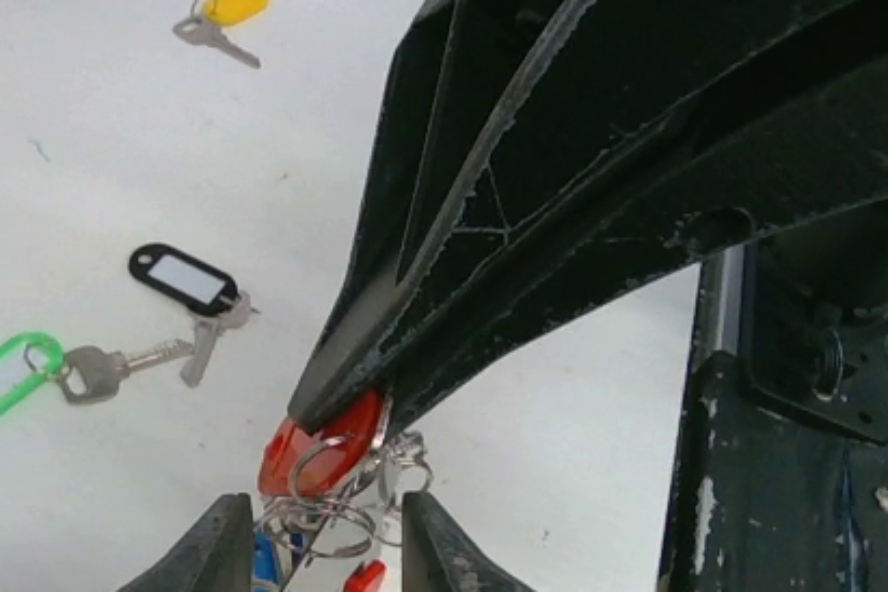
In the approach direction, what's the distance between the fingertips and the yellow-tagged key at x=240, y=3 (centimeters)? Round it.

40

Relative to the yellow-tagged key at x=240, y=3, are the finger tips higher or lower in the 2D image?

lower

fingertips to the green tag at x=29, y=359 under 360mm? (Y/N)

Y

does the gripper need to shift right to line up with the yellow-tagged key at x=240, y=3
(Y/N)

N

